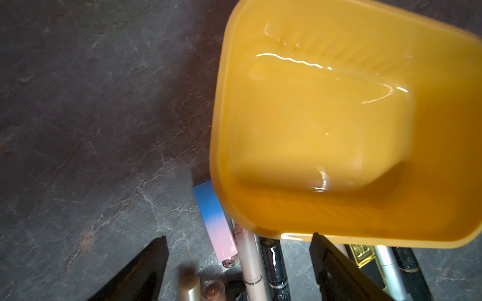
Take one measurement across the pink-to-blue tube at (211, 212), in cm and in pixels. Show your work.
True size ~ 7.0 cm
Endpoints: (201, 183), (229, 259)
Apparent size = sqrt((229 - 201)**2 + (259 - 183)**2) = 81 px
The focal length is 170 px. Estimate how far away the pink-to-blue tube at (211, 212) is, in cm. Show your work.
Depth = focal length * true size / apparent size = 170 * 7.0 / 81 = 14.7 cm
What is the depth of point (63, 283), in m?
0.15
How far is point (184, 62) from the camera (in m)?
0.17
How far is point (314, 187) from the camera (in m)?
0.19
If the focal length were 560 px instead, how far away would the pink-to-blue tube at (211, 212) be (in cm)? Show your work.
Depth = focal length * true size / apparent size = 560 * 7.0 / 81 = 48.4 cm
